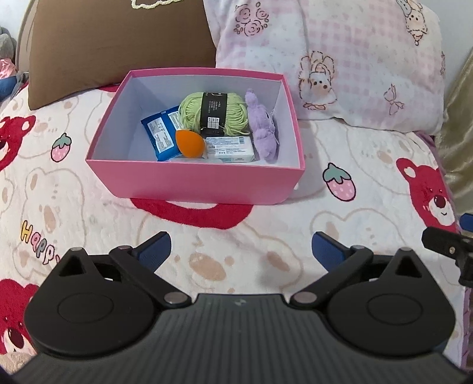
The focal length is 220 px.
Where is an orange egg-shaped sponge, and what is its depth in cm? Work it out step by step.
Location: (191, 144)
Edges: (176, 144), (205, 144)
Apparent size = 205 - 176 = 29 px
True size ≈ 4.4 cm
Depth = focal length · true size / apparent size = 220 · 4.4 / 29 = 33.4 cm
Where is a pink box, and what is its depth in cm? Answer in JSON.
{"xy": [114, 164], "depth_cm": 24.8}
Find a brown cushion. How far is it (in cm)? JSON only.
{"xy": [86, 44], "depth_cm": 36.1}
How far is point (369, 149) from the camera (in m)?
0.429
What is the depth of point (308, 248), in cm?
31.2
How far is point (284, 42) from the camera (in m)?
0.362
